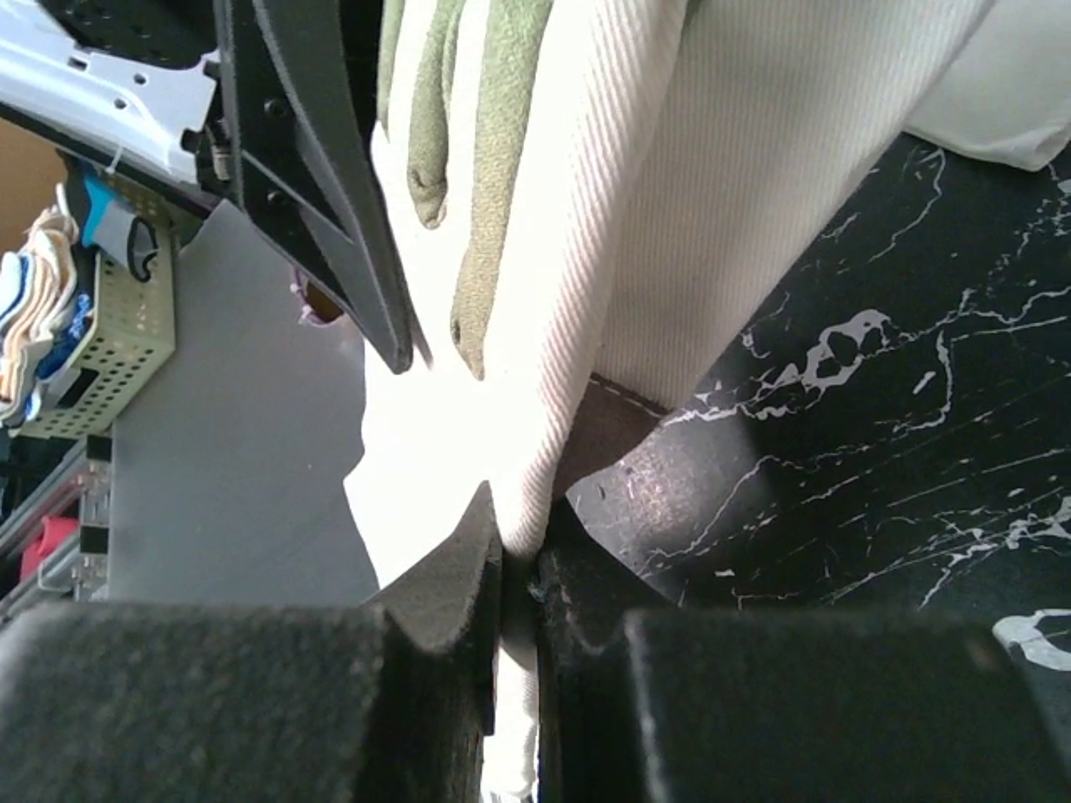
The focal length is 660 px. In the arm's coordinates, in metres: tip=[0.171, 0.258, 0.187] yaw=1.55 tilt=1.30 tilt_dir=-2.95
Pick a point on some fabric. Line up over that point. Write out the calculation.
Fabric: pixel (998, 107)
Going straight down, the gripper lands at: (769, 572)
Error right in the picture ~ 0.119 m
Error up in the picture ~ 0.173 m
Picture right, in the arm's axes = (cos(yaw), sin(yaw)) = (cos(1.55), sin(1.55)) = (0.021, 1.000)
Picture up, in the arm's axes = (-sin(yaw), cos(yaw)) = (-1.000, 0.021)
Move = error right * picture right + error up * picture up = 0.119 * (0.021, 1.000) + 0.173 * (-1.000, 0.021) = (-0.171, 0.123) m
Goal = tip + move = (0.171, 0.258) + (-0.171, 0.123) = (0.000, 0.381) m
Distance to move = sqrt((-0.171)**2 + 0.123**2) = 0.211 m
Already lined up (within 0.02 m)? 0.211 >= 0.02, so no
